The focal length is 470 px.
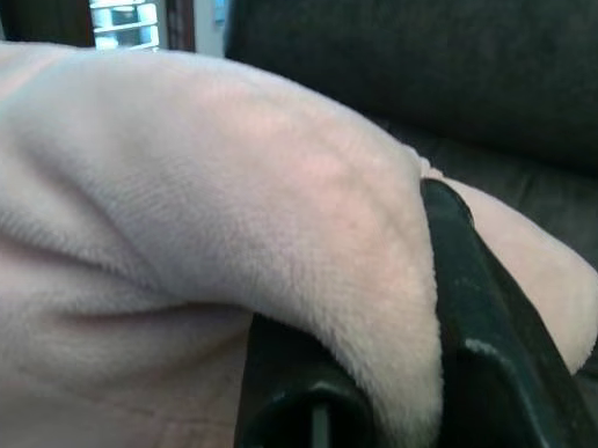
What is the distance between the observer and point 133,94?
6.6 cm

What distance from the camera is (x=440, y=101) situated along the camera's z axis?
1.496 feet

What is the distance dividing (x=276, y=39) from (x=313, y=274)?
0.515 meters

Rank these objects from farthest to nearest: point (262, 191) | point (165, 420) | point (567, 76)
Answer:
1. point (567, 76)
2. point (165, 420)
3. point (262, 191)

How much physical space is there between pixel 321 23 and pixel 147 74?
0.458 metres

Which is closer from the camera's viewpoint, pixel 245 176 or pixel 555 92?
pixel 245 176

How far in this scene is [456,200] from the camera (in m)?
0.083

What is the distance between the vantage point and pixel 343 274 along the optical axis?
5.4cm

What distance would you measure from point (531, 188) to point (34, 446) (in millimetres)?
462

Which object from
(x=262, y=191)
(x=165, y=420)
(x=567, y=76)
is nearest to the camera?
(x=262, y=191)

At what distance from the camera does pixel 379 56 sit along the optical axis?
46.3cm

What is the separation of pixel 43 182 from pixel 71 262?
0.012 meters

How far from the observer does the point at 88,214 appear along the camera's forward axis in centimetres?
6.6

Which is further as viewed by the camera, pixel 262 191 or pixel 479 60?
pixel 479 60

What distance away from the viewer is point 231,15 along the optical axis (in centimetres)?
55.7

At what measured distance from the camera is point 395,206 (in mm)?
60

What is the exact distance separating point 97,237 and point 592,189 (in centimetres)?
47.6

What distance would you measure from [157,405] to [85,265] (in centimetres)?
3.0

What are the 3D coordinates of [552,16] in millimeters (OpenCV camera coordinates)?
(211, -173, 387)

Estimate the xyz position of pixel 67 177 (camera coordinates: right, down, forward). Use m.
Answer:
(-0.033, -0.007, 0.067)

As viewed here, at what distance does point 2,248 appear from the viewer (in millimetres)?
72

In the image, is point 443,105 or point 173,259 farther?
point 443,105

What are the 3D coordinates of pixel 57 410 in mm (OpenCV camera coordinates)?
(-42, 32, 80)
